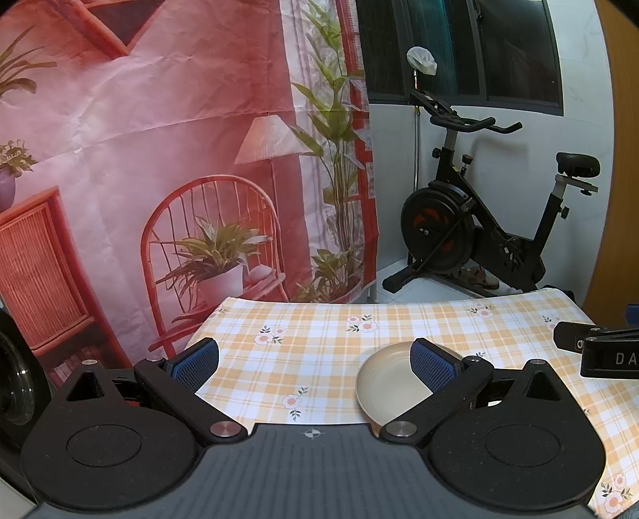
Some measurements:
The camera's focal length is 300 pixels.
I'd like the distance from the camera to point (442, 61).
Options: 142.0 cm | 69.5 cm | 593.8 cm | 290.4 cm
142.0 cm

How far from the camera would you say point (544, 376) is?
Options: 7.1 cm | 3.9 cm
7.1 cm

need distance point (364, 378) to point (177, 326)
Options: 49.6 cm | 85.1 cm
49.6 cm

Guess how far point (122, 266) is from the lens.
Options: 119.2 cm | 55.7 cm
55.7 cm

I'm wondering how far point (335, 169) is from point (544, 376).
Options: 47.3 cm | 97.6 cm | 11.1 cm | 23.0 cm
97.6 cm

